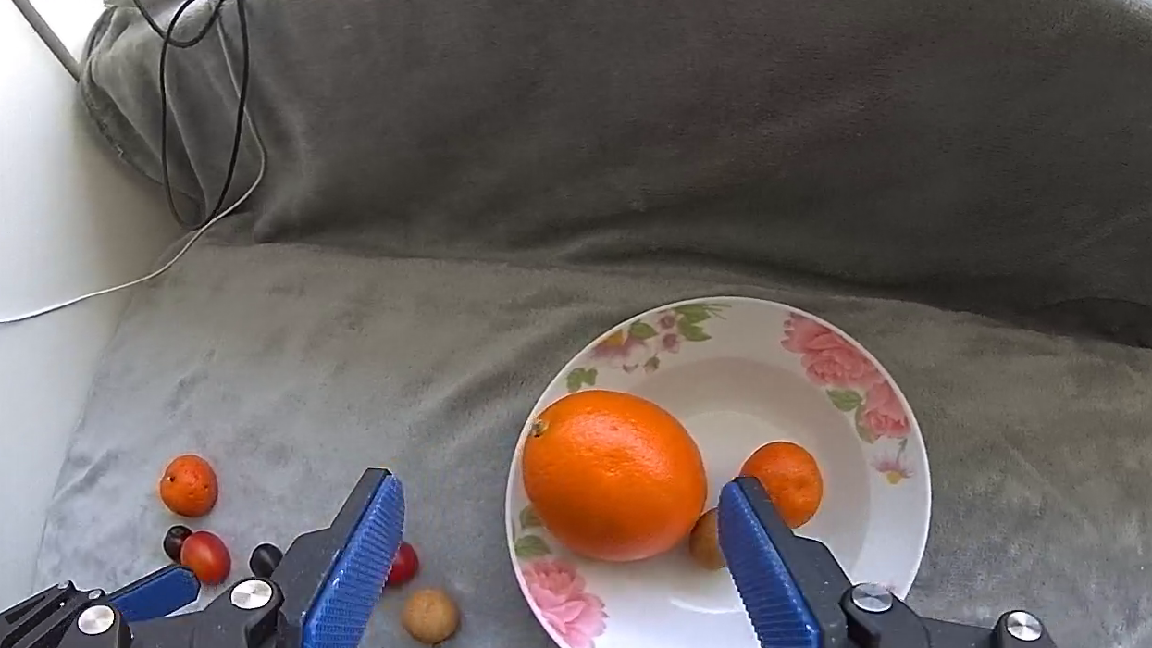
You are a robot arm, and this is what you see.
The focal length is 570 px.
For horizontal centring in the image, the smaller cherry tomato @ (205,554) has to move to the right.
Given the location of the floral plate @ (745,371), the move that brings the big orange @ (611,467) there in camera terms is 69 millimeters right, 29 millimeters up and 61 millimeters forward.
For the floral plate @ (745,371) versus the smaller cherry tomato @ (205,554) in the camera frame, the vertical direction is up.
